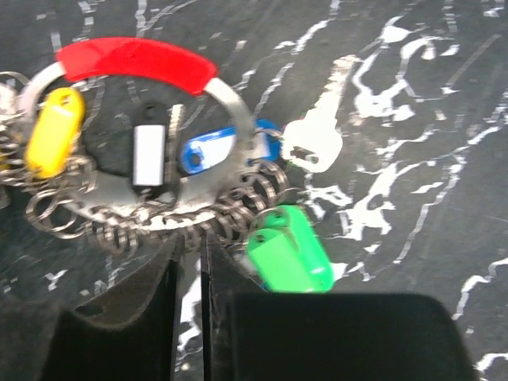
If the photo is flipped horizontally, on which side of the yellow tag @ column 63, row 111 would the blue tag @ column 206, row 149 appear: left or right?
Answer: Left
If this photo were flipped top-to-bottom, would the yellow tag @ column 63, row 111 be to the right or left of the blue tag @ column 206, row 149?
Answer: Left
